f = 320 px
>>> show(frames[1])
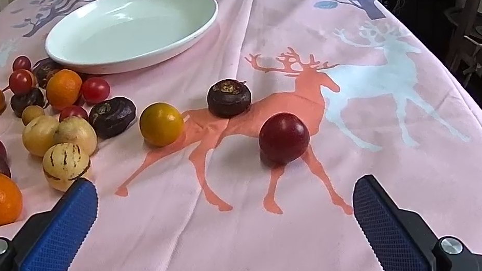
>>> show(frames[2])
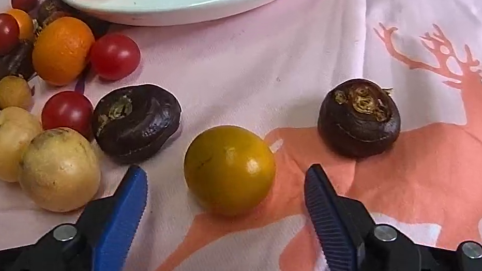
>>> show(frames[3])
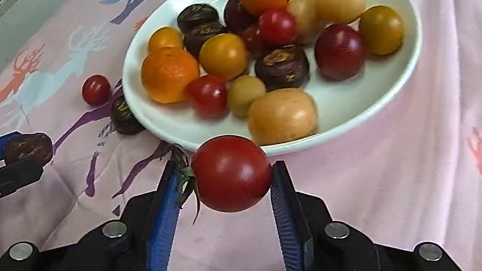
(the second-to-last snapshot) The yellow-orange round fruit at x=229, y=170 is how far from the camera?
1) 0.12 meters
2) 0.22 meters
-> 1
